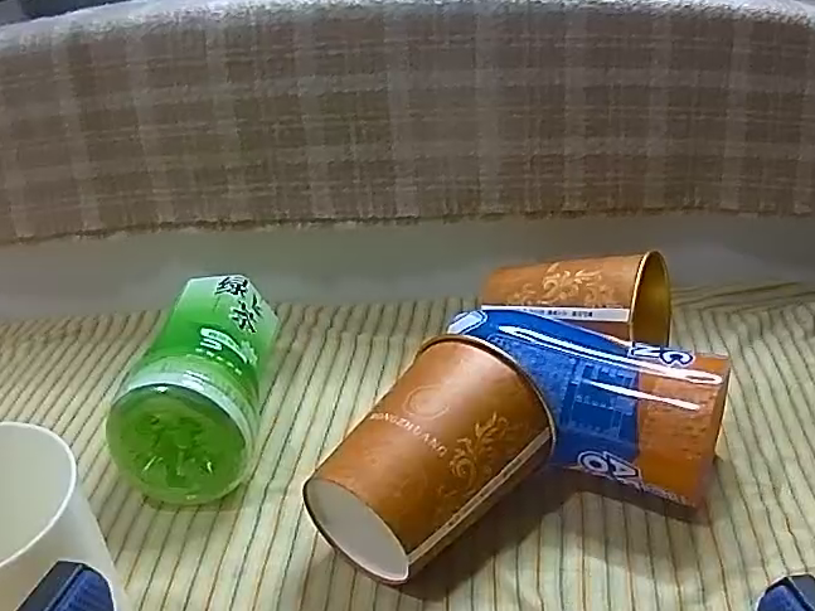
1. If the image were rotated 90 degrees clockwise, would the blue-orange cup at 624,408 be above or below the green cup at 195,396?
below
2. Would the plaid-covered sill at 296,125 take up more of the picture if it were relocated to the orange paper cup at 441,465's position?
yes
3. To decrease the gap between the blue-orange cup at 624,408 and the orange paper cup at 441,465 by moving only the blue-orange cup at 624,408, do I sweep it left or right in the image?
left
4. If I want to set a napkin beside the orange paper cup at 441,465 on the side facing the green cup at 195,396, which side of the orange paper cup at 441,465 is that in the image, right or left?
left
5. If the camera may only move in a straight line, which of the plaid-covered sill at 296,125 or the orange paper cup at 441,465 is the shorter trip to bump?
the orange paper cup
6. If rows were numbered upward starting from the bottom edge, which of the orange paper cup at 441,465 or the plaid-covered sill at 296,125 would be in a lower-numbered row?
the orange paper cup
